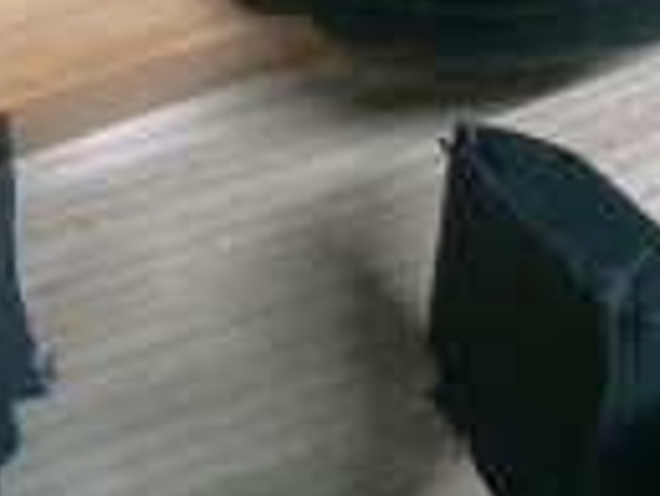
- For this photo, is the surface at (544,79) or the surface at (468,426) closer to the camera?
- the surface at (468,426)
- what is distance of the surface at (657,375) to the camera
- 7.4 cm
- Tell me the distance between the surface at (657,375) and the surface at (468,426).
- 2.6 cm
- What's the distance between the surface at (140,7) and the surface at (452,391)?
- 5.0 cm
